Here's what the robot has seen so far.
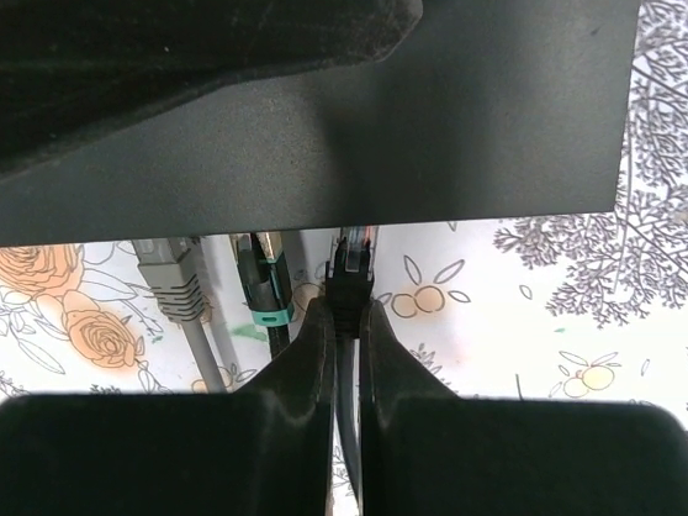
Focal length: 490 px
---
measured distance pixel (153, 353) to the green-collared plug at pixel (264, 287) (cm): 7
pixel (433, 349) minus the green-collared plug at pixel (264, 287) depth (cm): 2
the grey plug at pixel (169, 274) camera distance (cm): 14
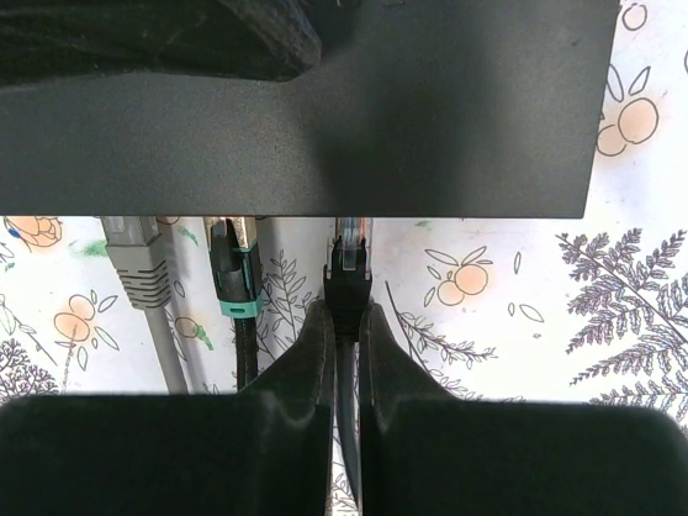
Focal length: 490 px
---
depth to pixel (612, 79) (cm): 11
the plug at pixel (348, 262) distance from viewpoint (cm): 13
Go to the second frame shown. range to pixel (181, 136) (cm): 11
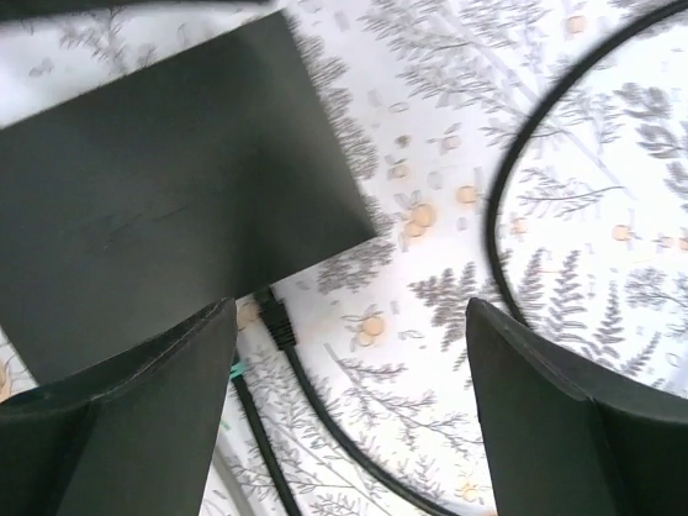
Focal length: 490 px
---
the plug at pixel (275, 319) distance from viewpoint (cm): 22
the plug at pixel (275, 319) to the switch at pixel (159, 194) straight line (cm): 7
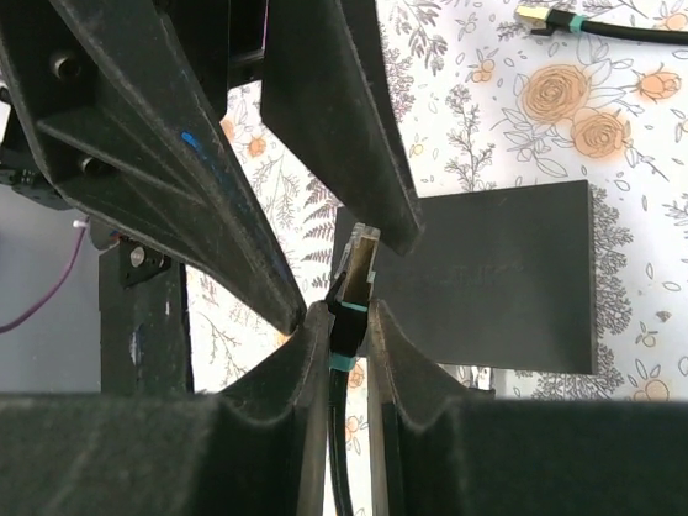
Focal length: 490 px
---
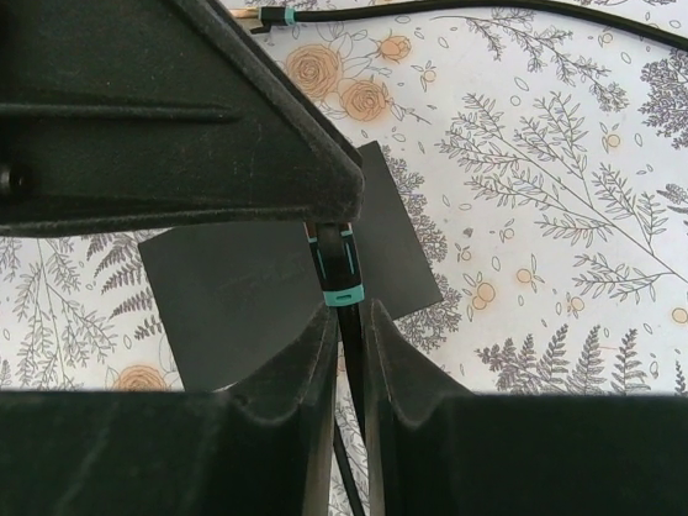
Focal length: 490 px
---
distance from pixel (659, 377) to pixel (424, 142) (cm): 19
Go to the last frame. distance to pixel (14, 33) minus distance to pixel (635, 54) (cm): -20
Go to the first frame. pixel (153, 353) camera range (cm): 18
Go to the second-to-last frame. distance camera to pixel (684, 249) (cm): 24
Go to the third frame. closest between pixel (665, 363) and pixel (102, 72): pixel (102, 72)
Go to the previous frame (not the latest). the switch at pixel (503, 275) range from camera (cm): 26
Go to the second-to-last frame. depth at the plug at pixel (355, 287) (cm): 14
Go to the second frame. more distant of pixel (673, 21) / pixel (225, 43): pixel (673, 21)
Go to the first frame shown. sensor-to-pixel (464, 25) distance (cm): 9
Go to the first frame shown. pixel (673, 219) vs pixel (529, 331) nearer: pixel (673, 219)
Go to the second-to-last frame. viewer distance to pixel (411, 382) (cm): 8
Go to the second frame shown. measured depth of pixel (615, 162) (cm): 12
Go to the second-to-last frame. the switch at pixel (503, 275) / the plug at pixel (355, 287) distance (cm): 15
